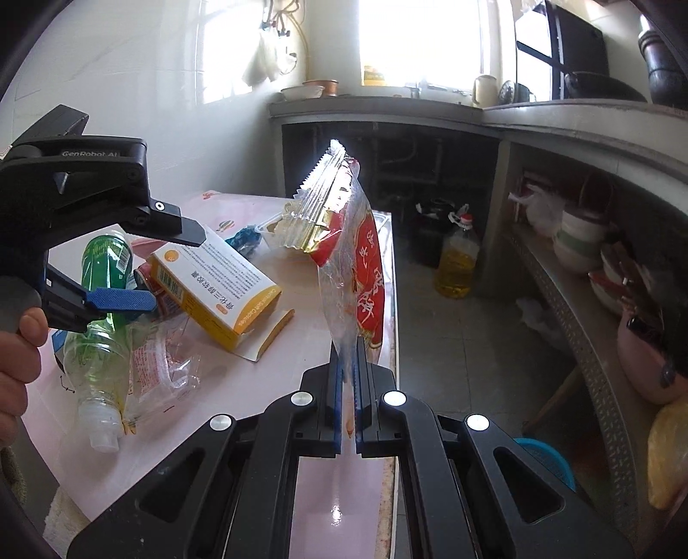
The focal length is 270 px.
Camera-to-oil bottle @ (458,267) range in cm?

~98.8 cm

Which one is more in the foreground, the point at (537,360) or the point at (319,353)?

the point at (319,353)

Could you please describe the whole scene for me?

This looks like a kitchen, with a table holding a green plastic bottle, an orange and white box and some crumpled packaging. A black gripper in the foreground is holding a clear, red and gold wrapper, while another gripper and part of a hand appear on the left. Behind the table are a counter, a bright window and shelves holding various kitchen items.

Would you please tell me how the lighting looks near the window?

Very bright and overexposed.

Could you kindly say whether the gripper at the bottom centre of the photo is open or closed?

It is closed on a piece of packaging.

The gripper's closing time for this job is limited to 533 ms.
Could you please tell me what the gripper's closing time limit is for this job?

533 ms

